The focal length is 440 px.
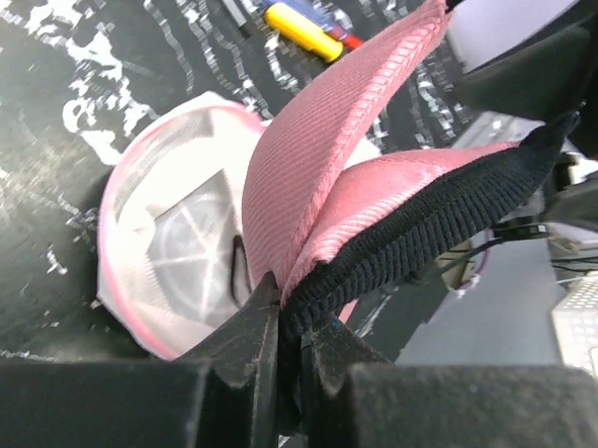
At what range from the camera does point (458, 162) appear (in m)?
0.124

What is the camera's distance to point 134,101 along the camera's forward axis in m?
0.312

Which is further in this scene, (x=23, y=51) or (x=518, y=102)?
(x=23, y=51)

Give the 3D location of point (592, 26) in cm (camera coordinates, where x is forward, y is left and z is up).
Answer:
(22.0, -14.8, 9.9)

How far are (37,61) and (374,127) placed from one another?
1.067 feet

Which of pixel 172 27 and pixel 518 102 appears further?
pixel 172 27

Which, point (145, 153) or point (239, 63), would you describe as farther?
point (239, 63)

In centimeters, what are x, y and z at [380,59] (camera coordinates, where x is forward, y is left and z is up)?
(11.6, -2.2, 4.4)

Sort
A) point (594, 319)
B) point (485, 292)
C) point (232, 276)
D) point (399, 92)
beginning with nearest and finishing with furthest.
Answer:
point (232, 276) < point (399, 92) < point (485, 292) < point (594, 319)

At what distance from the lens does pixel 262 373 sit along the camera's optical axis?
64 mm

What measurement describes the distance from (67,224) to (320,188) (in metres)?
0.218

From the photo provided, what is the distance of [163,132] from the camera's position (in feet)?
0.924

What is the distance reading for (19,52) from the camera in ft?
0.884

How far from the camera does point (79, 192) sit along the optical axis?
279 mm

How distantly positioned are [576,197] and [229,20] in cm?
31.7

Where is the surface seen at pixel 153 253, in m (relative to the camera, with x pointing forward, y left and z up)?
(0.293, 0.098, -0.020)

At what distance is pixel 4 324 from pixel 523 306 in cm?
64.4

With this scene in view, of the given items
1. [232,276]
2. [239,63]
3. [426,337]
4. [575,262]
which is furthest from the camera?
[575,262]

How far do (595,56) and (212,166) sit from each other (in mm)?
239

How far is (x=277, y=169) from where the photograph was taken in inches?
5.00

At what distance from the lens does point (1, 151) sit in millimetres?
255

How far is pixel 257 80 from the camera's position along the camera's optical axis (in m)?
0.389

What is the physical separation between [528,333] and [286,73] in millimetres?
520
